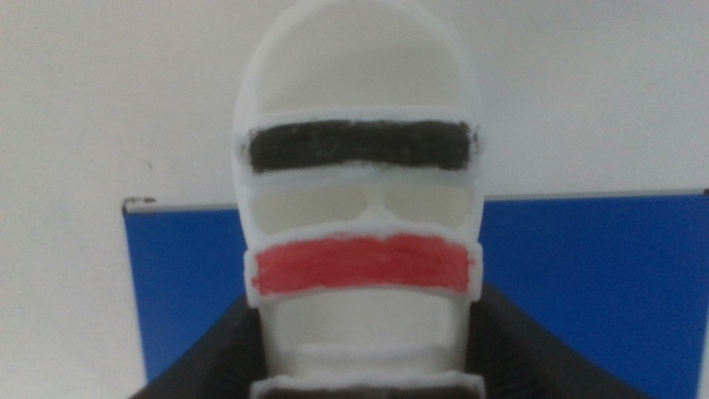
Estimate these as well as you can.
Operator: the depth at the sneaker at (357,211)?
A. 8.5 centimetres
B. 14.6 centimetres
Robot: A
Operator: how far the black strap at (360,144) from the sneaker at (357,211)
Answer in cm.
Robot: 1.1 centimetres.
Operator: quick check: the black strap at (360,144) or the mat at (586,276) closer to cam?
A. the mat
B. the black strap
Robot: B
